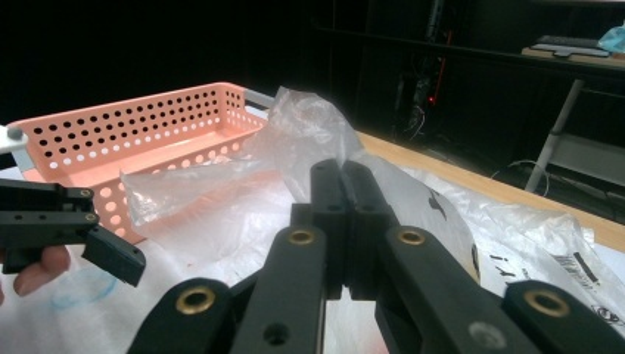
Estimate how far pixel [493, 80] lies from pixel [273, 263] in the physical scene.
186.5 cm
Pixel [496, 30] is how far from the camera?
168.9 cm
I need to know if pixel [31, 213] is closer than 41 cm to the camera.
yes
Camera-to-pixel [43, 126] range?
38.9 cm
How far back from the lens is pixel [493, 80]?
160.7 cm
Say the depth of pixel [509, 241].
32.3 cm
